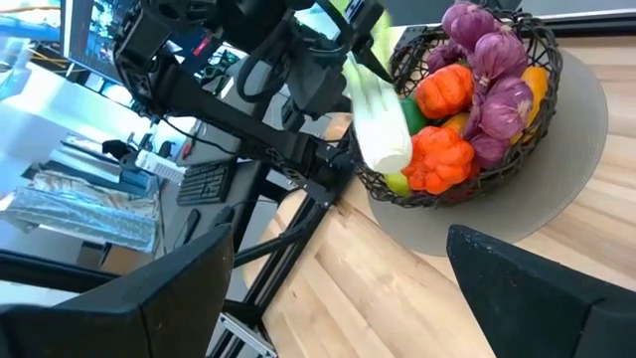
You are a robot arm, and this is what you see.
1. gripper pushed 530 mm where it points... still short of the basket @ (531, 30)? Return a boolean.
False
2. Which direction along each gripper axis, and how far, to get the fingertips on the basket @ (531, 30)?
Right: 0.259 m, up: 0.093 m, forward: 0.344 m.
